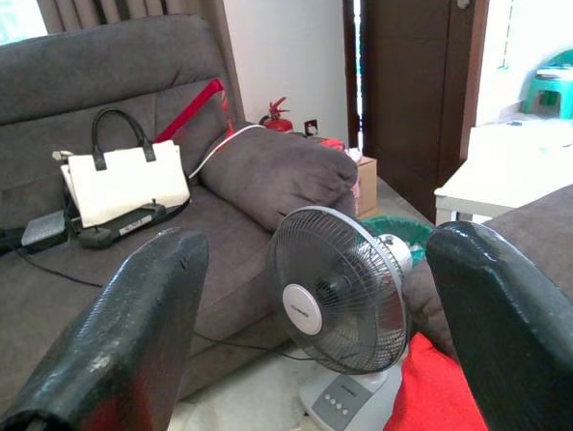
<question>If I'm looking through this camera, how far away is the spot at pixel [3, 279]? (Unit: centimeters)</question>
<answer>83.9 centimeters.</answer>
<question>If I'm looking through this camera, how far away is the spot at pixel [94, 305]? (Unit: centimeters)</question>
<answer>6.4 centimeters.</answer>
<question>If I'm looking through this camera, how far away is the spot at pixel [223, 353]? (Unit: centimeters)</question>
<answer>93.9 centimeters.</answer>
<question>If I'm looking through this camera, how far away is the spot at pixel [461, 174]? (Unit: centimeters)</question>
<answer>127.8 centimeters.</answer>
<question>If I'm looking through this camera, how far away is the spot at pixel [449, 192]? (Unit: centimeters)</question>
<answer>117.8 centimeters.</answer>
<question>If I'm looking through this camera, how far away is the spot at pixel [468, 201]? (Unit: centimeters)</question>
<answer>113.0 centimeters.</answer>
